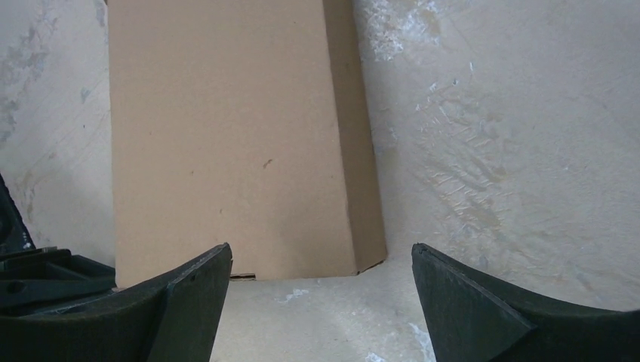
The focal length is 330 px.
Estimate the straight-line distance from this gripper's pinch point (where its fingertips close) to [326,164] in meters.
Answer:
0.04

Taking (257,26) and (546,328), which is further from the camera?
(257,26)

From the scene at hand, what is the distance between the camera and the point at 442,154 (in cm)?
21.0

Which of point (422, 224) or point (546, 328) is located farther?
point (422, 224)

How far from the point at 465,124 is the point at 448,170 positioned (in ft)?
0.10

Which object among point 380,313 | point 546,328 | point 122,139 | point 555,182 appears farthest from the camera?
point 122,139

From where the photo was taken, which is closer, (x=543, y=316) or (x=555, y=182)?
(x=543, y=316)

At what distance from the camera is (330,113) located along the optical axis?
17.5 centimetres

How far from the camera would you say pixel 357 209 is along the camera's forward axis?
17.8 centimetres

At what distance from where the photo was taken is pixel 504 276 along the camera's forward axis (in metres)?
0.19

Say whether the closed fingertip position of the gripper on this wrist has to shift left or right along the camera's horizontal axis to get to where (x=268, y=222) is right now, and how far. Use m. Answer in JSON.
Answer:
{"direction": "left", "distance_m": 0.031}

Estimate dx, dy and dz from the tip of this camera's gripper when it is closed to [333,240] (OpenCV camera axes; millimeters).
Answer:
(5, 2, 21)

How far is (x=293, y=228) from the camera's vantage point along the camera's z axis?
7.03 inches

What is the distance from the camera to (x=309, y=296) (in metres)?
0.24

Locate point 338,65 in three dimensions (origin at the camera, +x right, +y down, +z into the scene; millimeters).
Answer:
(7, -70, 189)

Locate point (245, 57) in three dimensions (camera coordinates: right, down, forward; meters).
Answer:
(-0.049, -0.078, 0.200)

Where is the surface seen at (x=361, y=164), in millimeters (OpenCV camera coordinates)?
(22, -13, 200)

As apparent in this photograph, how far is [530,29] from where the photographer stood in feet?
0.64

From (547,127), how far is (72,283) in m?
0.34

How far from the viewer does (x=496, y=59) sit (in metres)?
0.20

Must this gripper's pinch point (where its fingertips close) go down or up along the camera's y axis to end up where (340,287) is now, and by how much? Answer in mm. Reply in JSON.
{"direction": "down", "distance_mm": 46}

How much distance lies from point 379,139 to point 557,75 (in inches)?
4.33

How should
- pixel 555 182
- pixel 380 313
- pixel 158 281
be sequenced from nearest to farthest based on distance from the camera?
pixel 158 281
pixel 555 182
pixel 380 313

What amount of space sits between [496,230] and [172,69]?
0.771 feet

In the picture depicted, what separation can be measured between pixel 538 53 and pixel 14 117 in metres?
0.58

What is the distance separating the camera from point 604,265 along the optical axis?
0.17m

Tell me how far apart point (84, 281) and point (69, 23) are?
33.1cm
